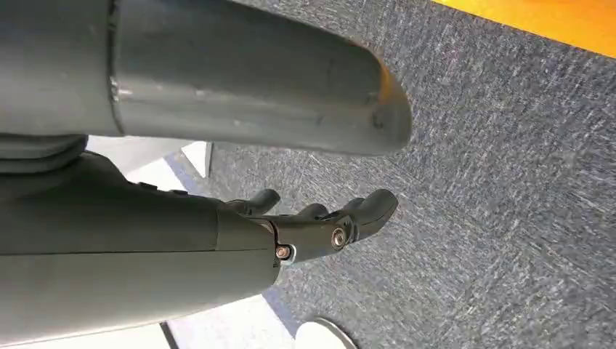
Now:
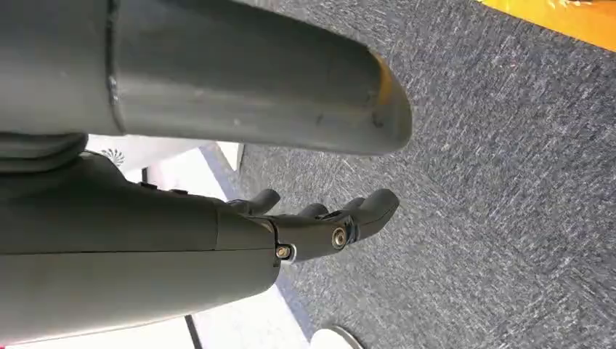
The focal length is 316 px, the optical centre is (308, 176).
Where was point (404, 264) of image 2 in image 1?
[376, 247]
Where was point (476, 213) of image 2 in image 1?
[435, 190]
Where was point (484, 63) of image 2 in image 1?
[428, 51]
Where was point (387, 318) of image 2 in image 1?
[366, 302]
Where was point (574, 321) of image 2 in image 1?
[527, 275]
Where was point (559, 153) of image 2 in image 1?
[500, 127]
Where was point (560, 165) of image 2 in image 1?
[502, 137]
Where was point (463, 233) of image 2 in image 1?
[426, 210]
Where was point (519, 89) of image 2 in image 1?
[461, 72]
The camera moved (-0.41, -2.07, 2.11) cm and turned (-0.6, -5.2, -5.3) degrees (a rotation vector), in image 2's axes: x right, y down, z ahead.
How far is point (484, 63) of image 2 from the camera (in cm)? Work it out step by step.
In image 1: (428, 51)
Lens distortion: small
With the camera's turn undone = (428, 51) rotated by (0.6, 5.2, 5.3) degrees = (475, 55)
Shift in x = 475 − 484 = -9 px, too small to triangulate
Depth by eye ≈ 51.5 cm
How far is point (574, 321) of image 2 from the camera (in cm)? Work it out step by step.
In image 1: (527, 275)
Lens distortion: small
With the camera's turn undone = (527, 275) rotated by (0.6, 5.2, 5.3) degrees = (560, 301)
Shift in y = 301 − 321 = -20 px
Pixels from centre = 301 − 176 = 125 px
Depth = (focal length × move down − pixels from centre × move ahead) ÷ shift = (316 × (-2.07) − 125 × 2.11) ÷ (-20) = (-654.12 − 263.75) ÷ (-20) = -917.87 ÷ (-20) = 45.9 cm
